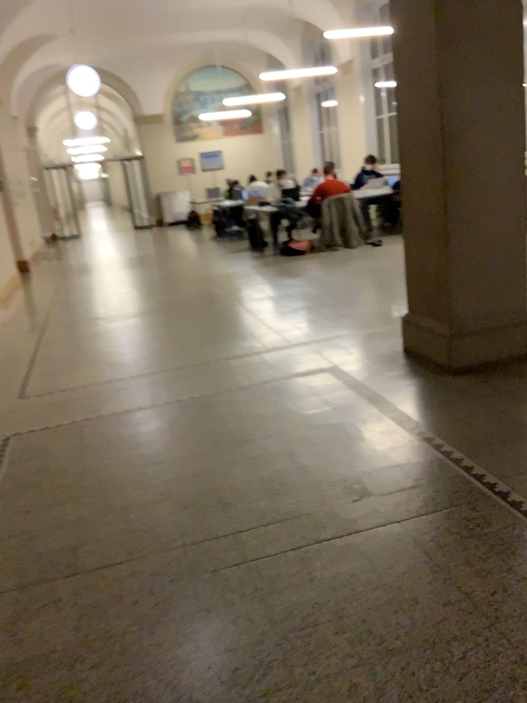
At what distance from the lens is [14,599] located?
2243 millimetres

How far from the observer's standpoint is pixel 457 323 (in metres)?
3.85

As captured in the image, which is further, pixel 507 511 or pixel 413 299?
pixel 413 299

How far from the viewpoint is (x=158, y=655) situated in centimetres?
189

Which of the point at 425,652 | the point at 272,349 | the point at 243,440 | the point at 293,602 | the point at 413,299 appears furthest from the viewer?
the point at 272,349

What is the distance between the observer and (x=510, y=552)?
2157 mm

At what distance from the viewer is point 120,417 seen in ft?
12.6

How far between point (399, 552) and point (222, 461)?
43.6 inches

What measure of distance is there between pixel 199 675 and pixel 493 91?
3287 mm

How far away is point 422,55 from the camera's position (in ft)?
11.5

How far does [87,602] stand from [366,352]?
2756 millimetres

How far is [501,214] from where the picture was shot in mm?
3677

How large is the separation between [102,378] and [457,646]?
3.36 metres

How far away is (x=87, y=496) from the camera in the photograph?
2.91 metres

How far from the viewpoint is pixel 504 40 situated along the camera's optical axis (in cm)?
346

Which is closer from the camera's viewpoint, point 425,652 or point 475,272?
point 425,652

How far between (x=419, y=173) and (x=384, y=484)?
6.44 feet

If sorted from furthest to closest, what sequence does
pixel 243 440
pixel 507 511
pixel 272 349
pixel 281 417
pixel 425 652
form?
pixel 272 349 > pixel 281 417 > pixel 243 440 > pixel 507 511 > pixel 425 652

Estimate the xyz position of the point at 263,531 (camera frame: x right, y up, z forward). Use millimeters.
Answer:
(1, -700, 2462)

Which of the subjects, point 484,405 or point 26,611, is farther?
point 484,405

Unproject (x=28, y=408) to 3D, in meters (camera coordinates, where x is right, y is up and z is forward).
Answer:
(-1.56, -0.38, 4.18)

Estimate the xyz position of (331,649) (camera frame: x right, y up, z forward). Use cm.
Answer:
(20, -86, 184)

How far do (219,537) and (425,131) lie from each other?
2.55 metres
